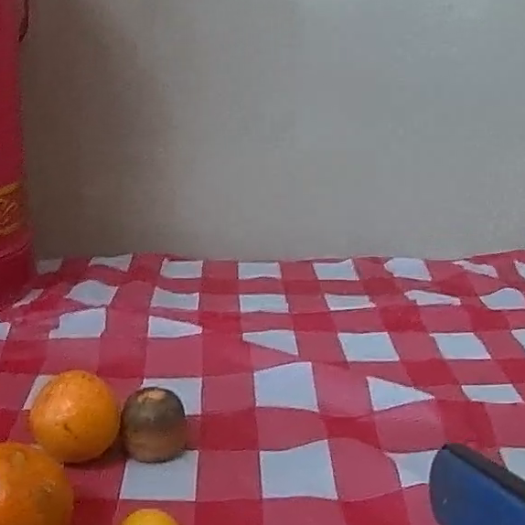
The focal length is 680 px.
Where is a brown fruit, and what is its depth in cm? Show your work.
Position in the image: (155, 424)
Edge pixels: (155, 387), (155, 461)
Apparent span = 461 − 387 = 74 px
Real span ≈ 3.0 cm
Depth = focal length × real span / apparent span = 680 × 3.0 / 74 = 27.6 cm
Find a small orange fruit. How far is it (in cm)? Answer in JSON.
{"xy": [28, 511], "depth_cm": 20.7}
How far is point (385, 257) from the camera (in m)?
0.506
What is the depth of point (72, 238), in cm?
52.6
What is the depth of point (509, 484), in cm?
10.1
